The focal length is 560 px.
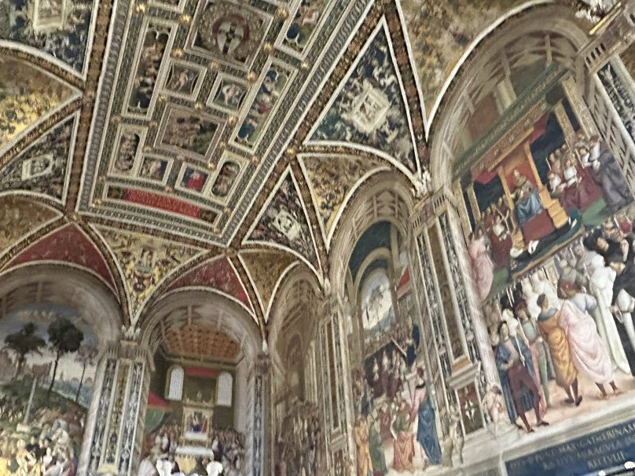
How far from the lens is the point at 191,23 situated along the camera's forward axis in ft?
29.4

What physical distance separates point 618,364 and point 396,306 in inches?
173

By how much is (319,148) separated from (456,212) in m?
3.24

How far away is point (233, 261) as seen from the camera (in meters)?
14.2

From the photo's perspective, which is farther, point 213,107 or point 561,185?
point 213,107

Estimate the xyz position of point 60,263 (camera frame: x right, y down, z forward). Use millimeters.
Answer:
(-6301, 623, 13420)

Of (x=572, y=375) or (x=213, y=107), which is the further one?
(x=213, y=107)

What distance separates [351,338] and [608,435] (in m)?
5.83

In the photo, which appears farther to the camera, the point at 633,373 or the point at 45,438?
the point at 45,438

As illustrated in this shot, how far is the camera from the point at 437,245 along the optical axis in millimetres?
8847

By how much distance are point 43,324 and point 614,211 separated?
12600 millimetres

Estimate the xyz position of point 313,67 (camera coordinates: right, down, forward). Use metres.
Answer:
(-0.07, -2.86, 9.53)

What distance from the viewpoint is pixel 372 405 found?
31.7ft

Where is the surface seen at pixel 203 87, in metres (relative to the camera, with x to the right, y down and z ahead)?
(-2.03, -2.68, 9.99)

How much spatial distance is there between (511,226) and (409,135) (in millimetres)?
2863

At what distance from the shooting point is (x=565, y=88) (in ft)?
24.3

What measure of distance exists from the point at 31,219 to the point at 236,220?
4613 mm

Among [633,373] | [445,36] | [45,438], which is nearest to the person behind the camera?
[633,373]

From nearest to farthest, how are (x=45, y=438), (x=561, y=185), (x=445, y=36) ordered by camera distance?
(x=561, y=185)
(x=445, y=36)
(x=45, y=438)

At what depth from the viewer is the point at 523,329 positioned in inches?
275

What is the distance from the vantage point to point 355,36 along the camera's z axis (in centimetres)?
903

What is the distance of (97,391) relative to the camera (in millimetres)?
12788

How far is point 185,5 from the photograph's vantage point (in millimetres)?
8715
